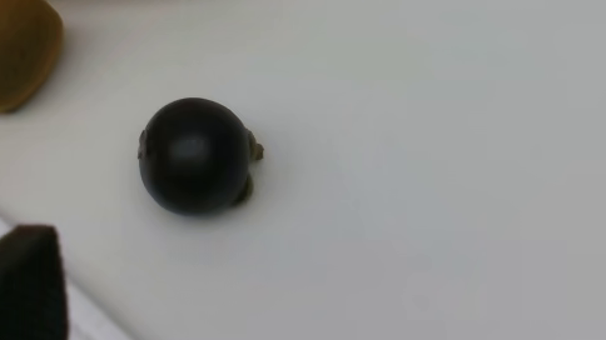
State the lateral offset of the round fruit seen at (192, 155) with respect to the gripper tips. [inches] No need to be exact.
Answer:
Left 3 in.
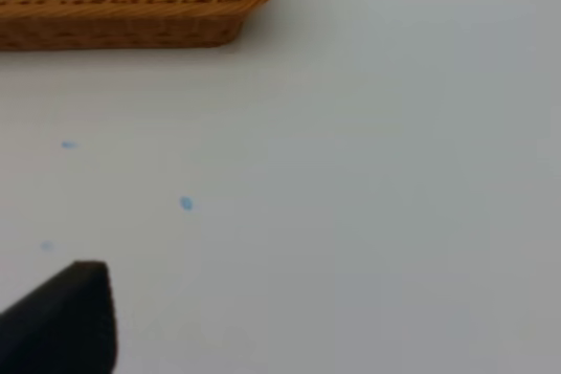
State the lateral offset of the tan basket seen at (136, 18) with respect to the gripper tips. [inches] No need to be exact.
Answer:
Left 6 in.
